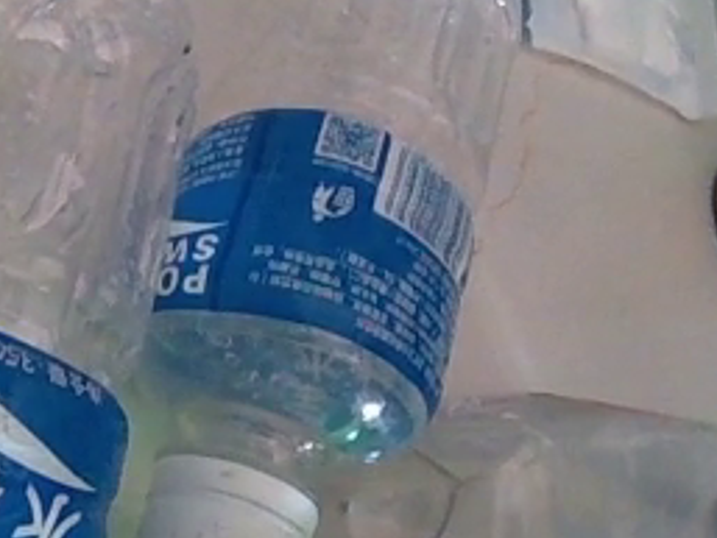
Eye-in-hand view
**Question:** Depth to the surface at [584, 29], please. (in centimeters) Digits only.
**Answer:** 38.0

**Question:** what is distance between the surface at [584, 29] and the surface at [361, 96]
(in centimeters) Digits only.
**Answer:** 18.4

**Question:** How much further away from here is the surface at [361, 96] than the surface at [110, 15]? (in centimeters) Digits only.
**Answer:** 4.3

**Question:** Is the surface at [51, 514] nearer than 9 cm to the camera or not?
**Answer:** no

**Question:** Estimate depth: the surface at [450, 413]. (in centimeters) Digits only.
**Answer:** 23.5

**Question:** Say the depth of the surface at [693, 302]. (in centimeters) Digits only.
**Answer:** 38.9

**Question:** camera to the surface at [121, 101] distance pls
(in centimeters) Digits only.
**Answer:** 17.2

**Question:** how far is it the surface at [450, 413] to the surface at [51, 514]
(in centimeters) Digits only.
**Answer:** 10.8

